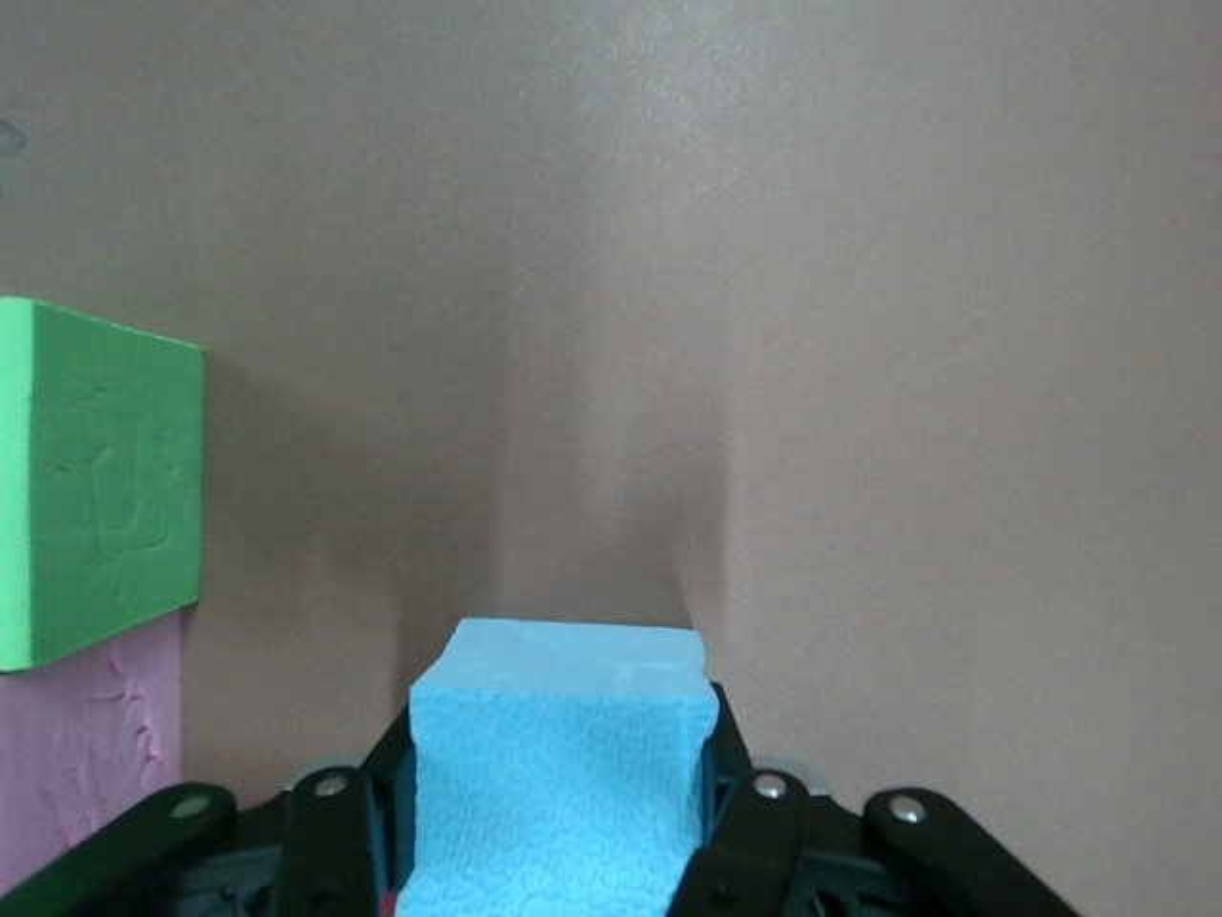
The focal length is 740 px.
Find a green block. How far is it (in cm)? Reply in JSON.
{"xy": [96, 480], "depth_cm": 13.7}
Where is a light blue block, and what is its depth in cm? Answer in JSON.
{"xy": [558, 774], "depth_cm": 13.3}
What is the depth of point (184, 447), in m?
0.168
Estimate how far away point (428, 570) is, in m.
0.182
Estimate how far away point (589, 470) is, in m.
0.185
